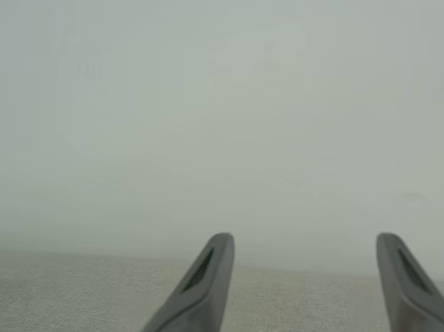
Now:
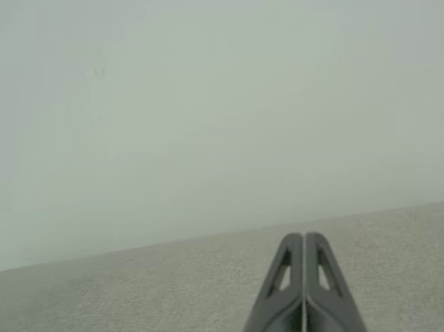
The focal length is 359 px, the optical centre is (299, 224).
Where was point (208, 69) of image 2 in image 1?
[194, 100]
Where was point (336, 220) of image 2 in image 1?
[278, 276]
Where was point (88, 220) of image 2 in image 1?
[36, 211]
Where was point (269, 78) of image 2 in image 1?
[251, 122]
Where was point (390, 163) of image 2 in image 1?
[346, 226]
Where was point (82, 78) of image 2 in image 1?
[64, 73]
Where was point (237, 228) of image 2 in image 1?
[188, 253]
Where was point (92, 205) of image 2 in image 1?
[44, 197]
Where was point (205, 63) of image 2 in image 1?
[193, 93]
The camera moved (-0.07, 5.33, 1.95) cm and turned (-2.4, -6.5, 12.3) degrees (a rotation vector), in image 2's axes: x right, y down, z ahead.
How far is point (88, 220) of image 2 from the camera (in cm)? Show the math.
In image 1: (36, 211)
Lens distortion: too large to triangulate
Estimated depth ~ 72.1 cm
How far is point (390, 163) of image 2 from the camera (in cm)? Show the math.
In image 1: (346, 226)
Lens distortion: small
With the camera's turn undone = (346, 226) rotated by (2.4, 6.5, -12.3) degrees = (386, 196)
Shift in y = 196 - 163 = 33 px
Pixels from centre = 196 - 224 = -28 px
Depth = (focal length * move down - pixels from centre * move ahead) / shift = (359 * 5.33 - (-28) * 1.95) / 33 = (1913.47 - (-54.6)) / 33 = 1968.07 / 33 = 59.6 cm
